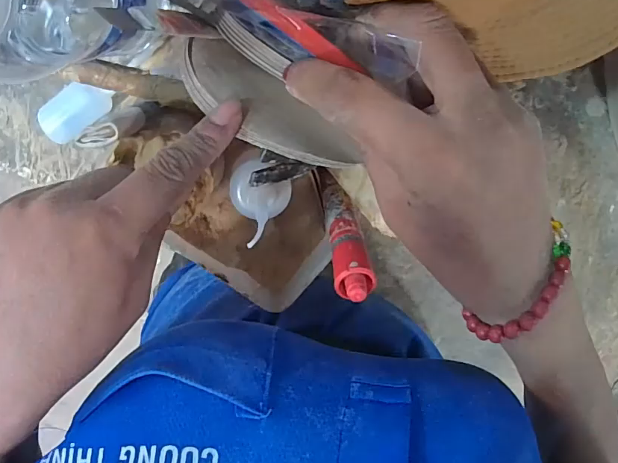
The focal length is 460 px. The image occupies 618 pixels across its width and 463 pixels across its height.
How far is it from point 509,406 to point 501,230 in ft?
0.347

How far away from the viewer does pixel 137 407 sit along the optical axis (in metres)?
0.170

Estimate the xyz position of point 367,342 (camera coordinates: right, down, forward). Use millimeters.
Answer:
(42, 76, 313)

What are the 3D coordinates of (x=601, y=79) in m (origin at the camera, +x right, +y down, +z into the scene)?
(0.266, -0.136, 0.333)

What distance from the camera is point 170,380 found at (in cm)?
17.6

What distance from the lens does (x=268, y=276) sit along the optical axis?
12.30 inches

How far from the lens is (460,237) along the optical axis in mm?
160

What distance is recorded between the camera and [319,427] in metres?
0.176

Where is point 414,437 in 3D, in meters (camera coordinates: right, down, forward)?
(0.047, 0.084, 0.176)

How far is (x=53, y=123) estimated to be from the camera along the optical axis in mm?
277

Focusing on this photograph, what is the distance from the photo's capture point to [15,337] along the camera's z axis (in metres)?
0.152

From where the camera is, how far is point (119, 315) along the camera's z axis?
0.172 meters

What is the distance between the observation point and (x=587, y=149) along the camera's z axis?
1.191 feet
